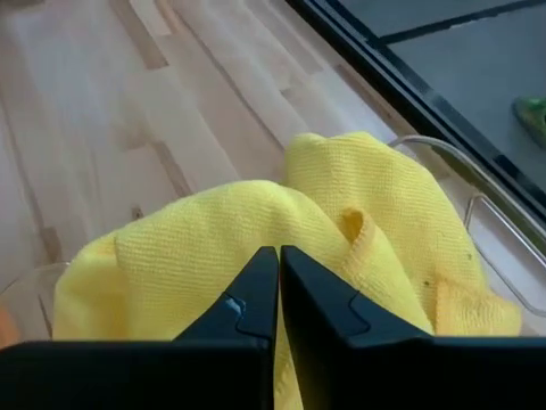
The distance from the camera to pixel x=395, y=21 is 198 cm.
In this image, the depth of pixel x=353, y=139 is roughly 18 cm.
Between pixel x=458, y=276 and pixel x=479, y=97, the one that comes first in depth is pixel x=458, y=276.
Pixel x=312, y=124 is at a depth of 37 cm.
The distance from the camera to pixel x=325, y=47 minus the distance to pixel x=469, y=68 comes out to -140 cm.
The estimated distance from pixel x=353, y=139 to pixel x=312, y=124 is 20 cm.
